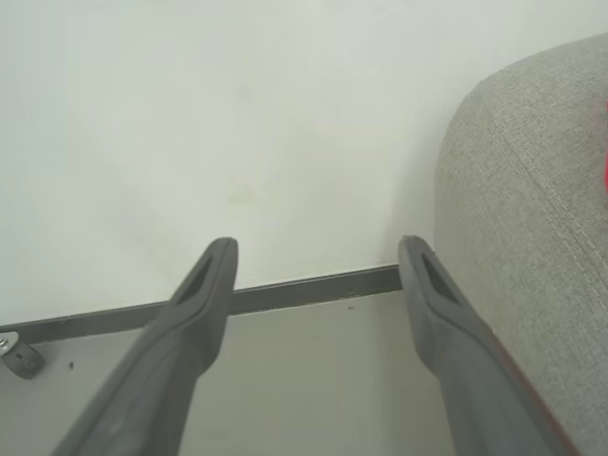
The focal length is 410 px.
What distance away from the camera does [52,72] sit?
434 millimetres

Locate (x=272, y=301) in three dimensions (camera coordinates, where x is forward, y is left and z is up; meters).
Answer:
(0.621, 0.046, -0.111)

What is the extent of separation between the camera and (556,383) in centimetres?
15.6

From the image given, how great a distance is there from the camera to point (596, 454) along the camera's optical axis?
0.13 m

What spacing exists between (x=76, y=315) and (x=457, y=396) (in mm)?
741

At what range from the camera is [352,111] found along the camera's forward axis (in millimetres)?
427

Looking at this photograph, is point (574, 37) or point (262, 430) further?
point (262, 430)

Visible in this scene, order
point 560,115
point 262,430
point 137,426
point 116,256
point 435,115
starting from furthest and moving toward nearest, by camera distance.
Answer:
point 116,256, point 262,430, point 435,115, point 560,115, point 137,426

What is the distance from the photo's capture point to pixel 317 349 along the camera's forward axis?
554mm

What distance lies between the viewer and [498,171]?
23.9cm

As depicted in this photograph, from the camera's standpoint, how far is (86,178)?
0.51m

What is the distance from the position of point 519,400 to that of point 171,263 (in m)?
0.57

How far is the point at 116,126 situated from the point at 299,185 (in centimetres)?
21.2

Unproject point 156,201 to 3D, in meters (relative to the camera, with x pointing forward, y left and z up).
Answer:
(0.527, 0.183, 0.034)

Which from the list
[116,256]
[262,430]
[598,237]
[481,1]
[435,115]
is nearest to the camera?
[598,237]

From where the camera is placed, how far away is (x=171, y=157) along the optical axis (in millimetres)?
484

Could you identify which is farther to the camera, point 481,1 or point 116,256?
point 116,256

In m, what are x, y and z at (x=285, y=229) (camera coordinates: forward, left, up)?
(0.537, 0.022, 0.000)

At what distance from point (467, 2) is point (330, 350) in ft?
1.41

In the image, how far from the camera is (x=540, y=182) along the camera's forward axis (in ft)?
0.67

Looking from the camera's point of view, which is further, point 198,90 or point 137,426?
point 198,90

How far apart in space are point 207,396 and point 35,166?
1.178 ft

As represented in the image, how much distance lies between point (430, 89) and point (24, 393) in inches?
28.90
